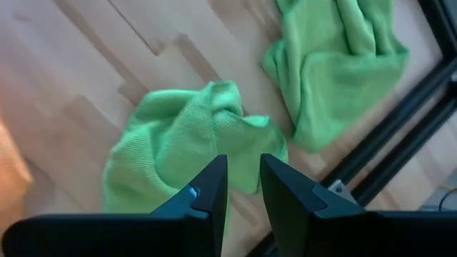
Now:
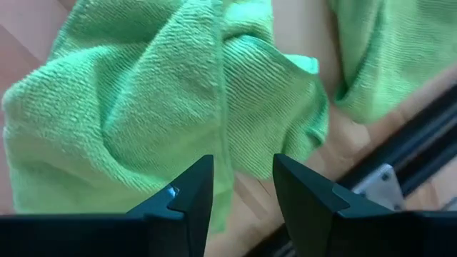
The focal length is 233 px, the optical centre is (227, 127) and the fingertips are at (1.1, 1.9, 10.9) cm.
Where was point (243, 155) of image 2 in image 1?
[234, 178]
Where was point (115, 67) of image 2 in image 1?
[159, 131]
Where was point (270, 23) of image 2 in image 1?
[238, 101]
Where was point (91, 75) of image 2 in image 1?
[148, 136]
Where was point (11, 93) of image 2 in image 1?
[116, 147]
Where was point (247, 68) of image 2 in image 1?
[225, 127]
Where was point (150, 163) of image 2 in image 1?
[179, 180]
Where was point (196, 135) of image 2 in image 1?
[202, 163]
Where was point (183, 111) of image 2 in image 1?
[193, 151]
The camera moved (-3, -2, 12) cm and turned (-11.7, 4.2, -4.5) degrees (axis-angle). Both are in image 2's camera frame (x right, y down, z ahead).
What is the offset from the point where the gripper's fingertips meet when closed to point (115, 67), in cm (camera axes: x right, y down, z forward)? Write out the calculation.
Match in image 1: (159, 131)
Lens distortion: small
Without the rotation = (159, 131) rotated by (11.7, -4.2, 4.5) degrees = (140, 76)
Shift in x = 140 - 115 = 25 px
Pixels from centre = 140 - 227 = -87 px
Depth = (focal length * move right - pixels from centre * move ahead) / shift = (233 * (-3) - (-87) * 12) / 25 = (-699 - (-1044)) / 25 = 345 / 25 = 13.8 cm
Right of the camera = (x - centre x) * depth / focal length = (115 - 227) * 13.8 / 233 = -6.6 cm
Down from the camera = (y - centre y) * depth / focal length = (67 - 127) * 13.8 / 233 = -3.6 cm
From the fingertips = (right, down, depth) - fingertips = (-6.6, -3.6, 13.8) - (1.1, 1.9, 10.9) = (-7.7, -5.5, 2.9) cm
Between the fingers? no
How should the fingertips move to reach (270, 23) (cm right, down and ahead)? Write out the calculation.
Match in image 1: (238, 101)
Lens distortion: small
Without the rotation = (238, 101) rotated by (11.7, -4.2, 4.5) degrees = (225, 51)
Shift in x = 225 - 270 = -45 px
Pixels from centre = 225 - 227 = -2 px
Depth = (focal length * move right - pixels from centre * move ahead) / shift = (233 * (-3) - (-2) * 12) / (-45) = (-699 - (-24)) / (-45) = -675 / (-45) = 15.0 cm
Right of the camera = (x - centre x) * depth / focal length = (270 - 227) * 15.0 / 233 = 2.8 cm
Down from the camera = (y - centre y) * depth / focal length = (23 - 127) * 15.0 / 233 = -6.7 cm
From the fingertips = (right, down, depth) - fingertips = (2.8, -6.7, 15.0) - (1.1, 1.9, 10.9) = (1.7, -8.6, 4.1) cm
Between the fingers? no
